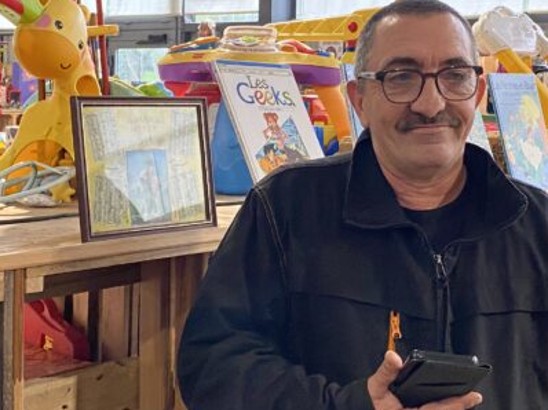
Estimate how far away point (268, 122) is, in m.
2.230
